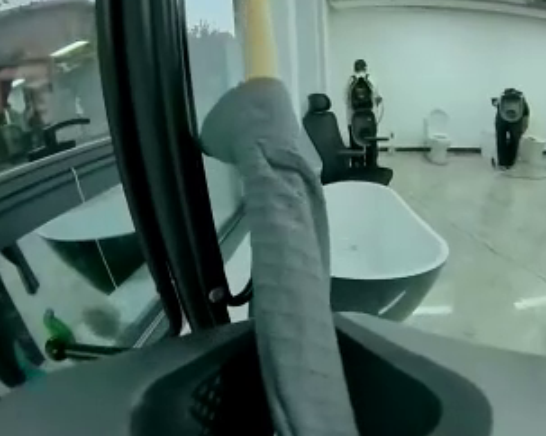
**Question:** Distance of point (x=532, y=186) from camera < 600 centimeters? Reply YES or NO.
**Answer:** YES

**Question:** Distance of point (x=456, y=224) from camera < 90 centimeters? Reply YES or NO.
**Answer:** NO

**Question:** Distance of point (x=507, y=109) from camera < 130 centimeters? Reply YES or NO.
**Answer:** NO

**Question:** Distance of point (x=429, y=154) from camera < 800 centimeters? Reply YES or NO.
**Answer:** YES

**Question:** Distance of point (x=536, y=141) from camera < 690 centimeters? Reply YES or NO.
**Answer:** YES

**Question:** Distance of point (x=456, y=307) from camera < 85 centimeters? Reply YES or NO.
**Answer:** NO

